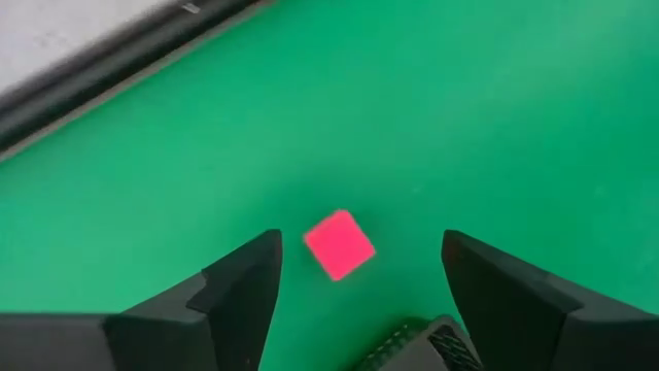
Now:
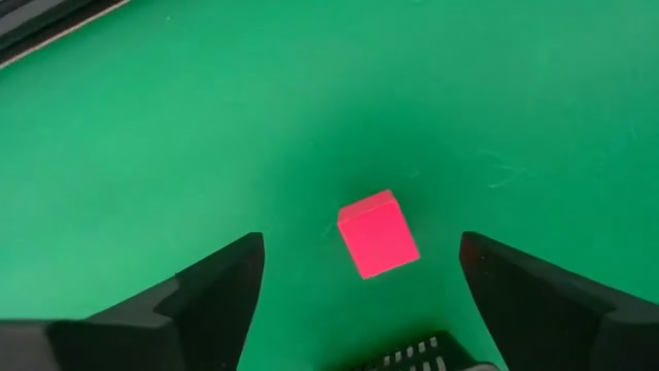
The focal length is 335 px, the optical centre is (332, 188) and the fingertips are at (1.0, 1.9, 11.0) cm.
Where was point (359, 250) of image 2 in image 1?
[328, 257]
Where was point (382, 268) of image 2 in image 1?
[348, 267]
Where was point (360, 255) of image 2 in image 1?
[328, 260]
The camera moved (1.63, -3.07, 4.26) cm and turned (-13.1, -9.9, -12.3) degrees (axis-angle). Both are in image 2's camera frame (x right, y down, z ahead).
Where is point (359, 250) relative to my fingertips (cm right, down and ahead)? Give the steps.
Match in image 1: (328, 257)
Lens distortion: small
Without the rotation = (328, 257) rotated by (13.1, 9.9, 12.3) degrees = (379, 184)
Disparity in y = 184 - 250 = -66 px
Pixels from centre = 184 - 188 = -4 px
Depth = (focal length * move down - pixels from centre * move ahead) / disparity = (335 * (-3.07) - (-4) * 4.26) / (-66) = (-1028.45 - (-17.04)) / (-66) = -1011.41 / (-66) = 15.3 cm
Right of the camera = (x - centre x) * depth / focal length = (359 - 332) * 15.3 / 335 = 1.2 cm
Down from the camera = (y - centre y) * depth / focal length = (250 - 188) * 15.3 / 335 = 2.8 cm
From the fingertips = (right, down, depth) - fingertips = (1.2, 2.8, 15.3) - (1.0, 1.9, 11.0) = (0.2, 0.9, 4.3) cm
Between the fingers? no
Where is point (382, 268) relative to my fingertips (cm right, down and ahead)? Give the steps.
Match in image 1: (348, 267)
Lens distortion: small
Without the rotation = (348, 267) rotated by (13.1, 9.9, 12.3) degrees = (397, 198)
Disparity in y = 198 - 268 = -70 px
Pixels from centre = 198 - 188 = 10 px
Depth = (focal length * move down - pixels from centre * move ahead) / disparity = (335 * (-3.07) - 10 * 4.26) / (-70) = (-1028.45 - 42.6) / (-70) = -1071.05 / (-70) = 15.3 cm
Right of the camera = (x - centre x) * depth / focal length = (382 - 332) * 15.3 / 335 = 2.3 cm
Down from the camera = (y - centre y) * depth / focal length = (268 - 188) * 15.3 / 335 = 3.7 cm
From the fingertips = (right, down, depth) - fingertips = (2.3, 3.7, 15.3) - (1.0, 1.9, 11.0) = (1.3, 1.8, 4.3) cm
Between the fingers? no
